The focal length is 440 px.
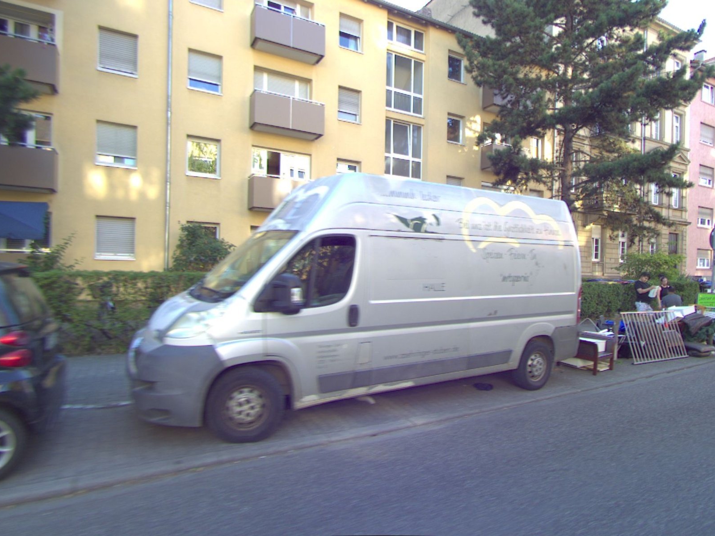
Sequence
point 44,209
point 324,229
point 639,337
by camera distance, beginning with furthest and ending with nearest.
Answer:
point 44,209 → point 639,337 → point 324,229

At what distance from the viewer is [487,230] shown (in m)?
5.60

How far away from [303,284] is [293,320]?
0.34 metres

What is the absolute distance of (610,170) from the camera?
41.5 ft

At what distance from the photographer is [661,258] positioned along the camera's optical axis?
735 inches

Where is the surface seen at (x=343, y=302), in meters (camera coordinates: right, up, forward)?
(-0.14, -0.35, 4.63)

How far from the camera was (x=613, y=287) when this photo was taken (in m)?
13.9

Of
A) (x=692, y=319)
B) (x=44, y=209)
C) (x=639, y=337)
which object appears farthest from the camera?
(x=44, y=209)

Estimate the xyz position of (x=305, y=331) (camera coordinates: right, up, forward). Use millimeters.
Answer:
(-502, -594, 4350)

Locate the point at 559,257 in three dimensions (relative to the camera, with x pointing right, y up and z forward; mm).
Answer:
(2982, 141, 6307)

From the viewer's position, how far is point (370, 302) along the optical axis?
185 inches

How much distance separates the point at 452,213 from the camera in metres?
5.28

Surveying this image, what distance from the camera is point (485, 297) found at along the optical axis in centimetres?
556

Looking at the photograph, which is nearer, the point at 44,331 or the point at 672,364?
the point at 44,331

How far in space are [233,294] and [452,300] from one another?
2.56 meters

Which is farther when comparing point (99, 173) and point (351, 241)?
point (99, 173)

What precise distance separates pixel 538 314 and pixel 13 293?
584cm

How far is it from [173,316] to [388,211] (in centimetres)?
239

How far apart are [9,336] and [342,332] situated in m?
2.68

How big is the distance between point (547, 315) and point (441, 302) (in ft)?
6.75

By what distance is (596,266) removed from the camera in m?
25.1

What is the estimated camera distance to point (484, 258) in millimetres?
5518

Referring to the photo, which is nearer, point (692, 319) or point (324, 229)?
point (324, 229)
